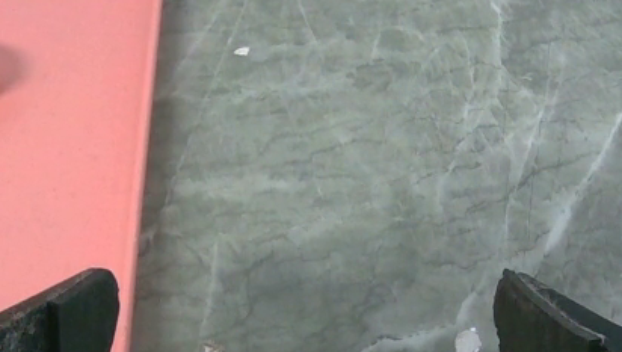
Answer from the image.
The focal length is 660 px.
Please tell me the depth of point column 402, row 30 as seen from the camera. The camera is 10.3 inches from point column 402, row 30.
In this picture, how far from the camera is point column 591, row 120? 9.6 inches.
How long would a straight line from point column 402, row 30 to point column 492, row 201 be? That's roughly 3.2 inches.
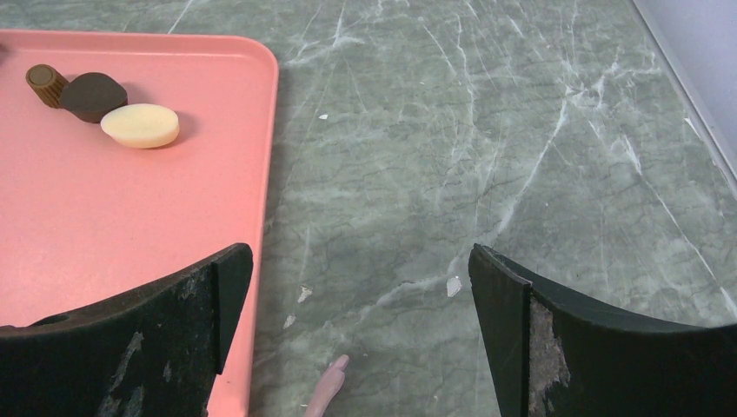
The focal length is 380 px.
Please tell me the depth of point column 506, row 133 as seen from the camera. The camera is 9.9 inches from point column 506, row 133.
In this picture, how far from the camera is point column 685, row 277? 8.4 inches.
How long would a straight line from point column 275, row 399 to point column 160, row 94 be? That's roughly 7.8 inches.
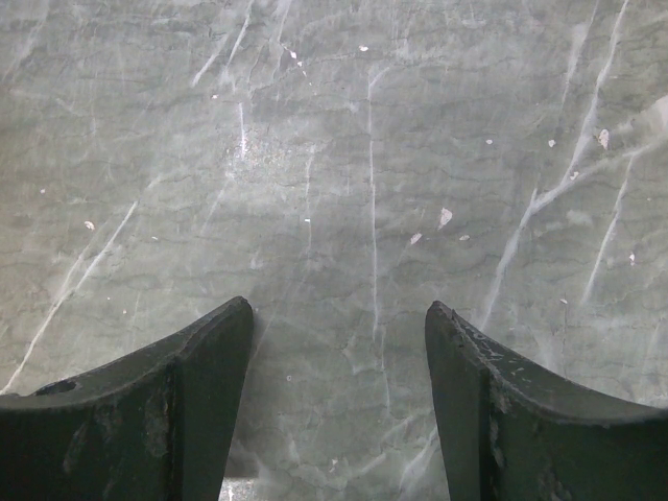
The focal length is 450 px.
Please tell me the depth of point column 463, row 373 as seen from the camera. The camera is 3.8 inches from point column 463, row 373.
In this picture, how far from the camera is point column 529, row 426? 2.4 inches.
How long would a straight line from point column 150, row 459 to point column 75, row 316 be? That's roughly 3.8 inches.
